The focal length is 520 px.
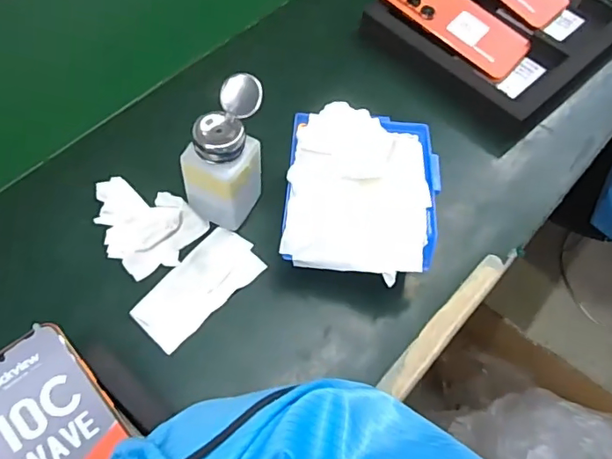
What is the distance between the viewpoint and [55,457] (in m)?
0.34

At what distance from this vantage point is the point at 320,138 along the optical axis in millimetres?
422

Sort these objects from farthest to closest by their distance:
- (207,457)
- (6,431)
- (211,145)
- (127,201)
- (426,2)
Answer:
(426,2) → (127,201) → (211,145) → (6,431) → (207,457)

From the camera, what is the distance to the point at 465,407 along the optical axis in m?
0.88

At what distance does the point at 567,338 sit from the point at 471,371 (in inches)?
16.29

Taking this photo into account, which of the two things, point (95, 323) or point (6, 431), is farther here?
point (95, 323)

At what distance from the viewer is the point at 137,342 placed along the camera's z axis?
40.8 centimetres

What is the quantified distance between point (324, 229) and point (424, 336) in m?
0.12

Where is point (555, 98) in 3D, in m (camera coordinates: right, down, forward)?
(0.260, -0.137, 0.544)

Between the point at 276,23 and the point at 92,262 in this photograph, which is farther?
the point at 276,23

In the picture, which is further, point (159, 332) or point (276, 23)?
point (276, 23)

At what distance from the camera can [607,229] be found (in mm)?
967

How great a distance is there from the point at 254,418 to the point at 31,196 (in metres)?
0.30

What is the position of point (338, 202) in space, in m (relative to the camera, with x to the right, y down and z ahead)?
(0.026, -0.021, 0.418)

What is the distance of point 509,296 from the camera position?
1165 millimetres

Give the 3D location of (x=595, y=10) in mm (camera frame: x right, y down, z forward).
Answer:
(344, -259, 620)

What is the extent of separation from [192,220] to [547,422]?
19.21 inches

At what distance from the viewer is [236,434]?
0.30 meters

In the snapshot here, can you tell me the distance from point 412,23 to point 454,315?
33.4 centimetres

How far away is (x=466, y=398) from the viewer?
0.88 metres

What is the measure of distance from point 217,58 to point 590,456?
617mm

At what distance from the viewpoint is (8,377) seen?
34.9cm

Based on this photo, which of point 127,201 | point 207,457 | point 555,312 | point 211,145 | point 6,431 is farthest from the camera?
point 555,312
